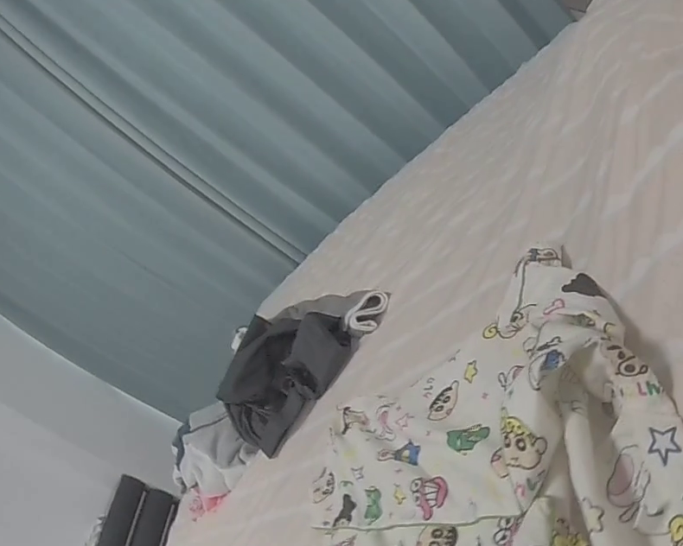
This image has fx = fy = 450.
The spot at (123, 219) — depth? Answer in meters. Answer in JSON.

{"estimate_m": 2.051}

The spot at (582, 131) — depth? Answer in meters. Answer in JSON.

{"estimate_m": 0.493}

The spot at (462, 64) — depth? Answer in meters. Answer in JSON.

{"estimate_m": 1.420}

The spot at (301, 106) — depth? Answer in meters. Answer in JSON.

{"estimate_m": 1.625}

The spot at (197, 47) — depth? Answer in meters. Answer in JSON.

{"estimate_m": 1.564}

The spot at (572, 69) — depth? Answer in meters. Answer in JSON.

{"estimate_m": 0.590}

